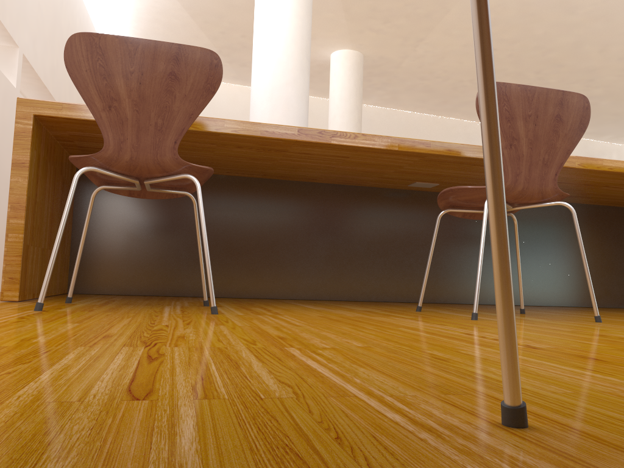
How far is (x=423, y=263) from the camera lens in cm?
268

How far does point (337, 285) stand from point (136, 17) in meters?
5.08

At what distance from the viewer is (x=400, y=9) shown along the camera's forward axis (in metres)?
5.85

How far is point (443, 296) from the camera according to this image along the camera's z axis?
8.84ft

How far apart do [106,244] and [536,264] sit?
83.8 inches

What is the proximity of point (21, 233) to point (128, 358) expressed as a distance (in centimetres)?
118

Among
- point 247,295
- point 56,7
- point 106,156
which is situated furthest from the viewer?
point 56,7

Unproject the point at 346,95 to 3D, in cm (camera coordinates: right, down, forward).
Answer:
(43, -173, 675)

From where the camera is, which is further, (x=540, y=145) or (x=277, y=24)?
(x=277, y=24)

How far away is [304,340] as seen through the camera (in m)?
0.84

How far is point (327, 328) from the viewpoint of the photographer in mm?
1069

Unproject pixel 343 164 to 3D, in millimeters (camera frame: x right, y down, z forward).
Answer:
(128, -277, 2165)

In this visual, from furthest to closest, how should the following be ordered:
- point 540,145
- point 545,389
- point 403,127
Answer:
point 403,127
point 540,145
point 545,389

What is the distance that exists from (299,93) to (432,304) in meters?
1.98

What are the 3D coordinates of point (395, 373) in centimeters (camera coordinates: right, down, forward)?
(9, 15, 57)

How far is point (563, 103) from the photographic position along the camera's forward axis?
1.62m

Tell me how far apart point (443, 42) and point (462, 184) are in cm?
466

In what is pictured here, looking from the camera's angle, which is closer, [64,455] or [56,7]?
[64,455]

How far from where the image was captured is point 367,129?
865 centimetres

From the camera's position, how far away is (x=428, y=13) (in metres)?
5.93

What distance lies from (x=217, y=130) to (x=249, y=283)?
2.97 ft

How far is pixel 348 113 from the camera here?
6.73 m

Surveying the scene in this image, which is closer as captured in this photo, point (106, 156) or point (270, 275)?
point (106, 156)
